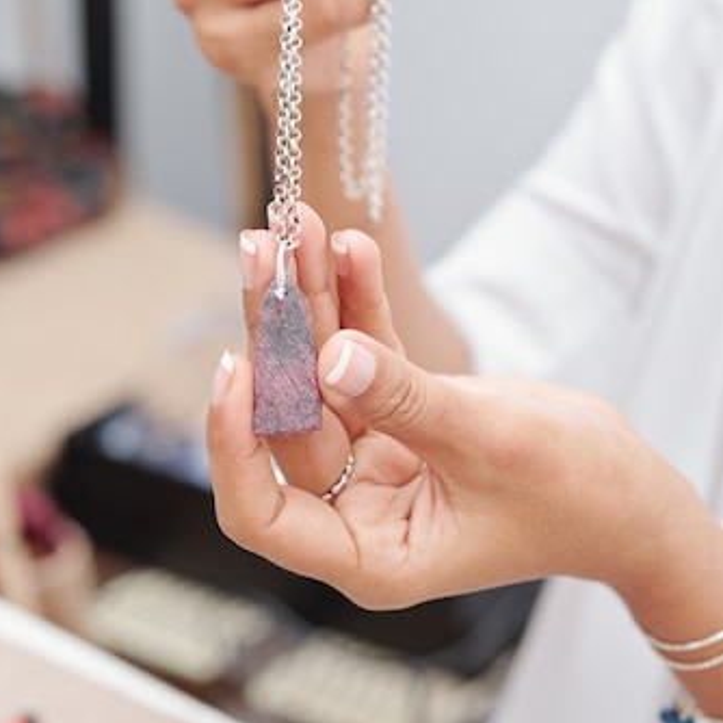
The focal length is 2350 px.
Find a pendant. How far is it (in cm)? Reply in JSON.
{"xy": [286, 360], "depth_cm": 70.2}
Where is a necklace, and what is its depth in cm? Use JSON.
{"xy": [286, 297], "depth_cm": 71.0}
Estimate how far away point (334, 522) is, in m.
0.716
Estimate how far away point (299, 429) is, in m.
0.704
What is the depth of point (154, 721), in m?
0.954
